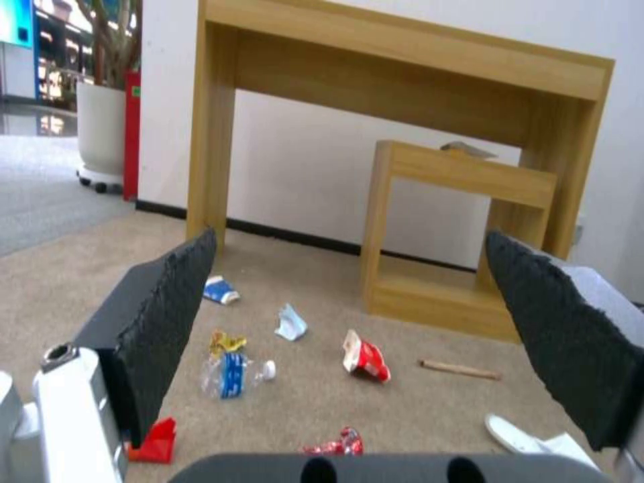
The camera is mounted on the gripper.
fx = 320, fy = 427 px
Out of the red wrapper located at <363, 354> and the bottle located at <227, 374>, closest to the camera is the bottle.
The estimated length of the bottle located at <227, 374> is 17 centimetres.
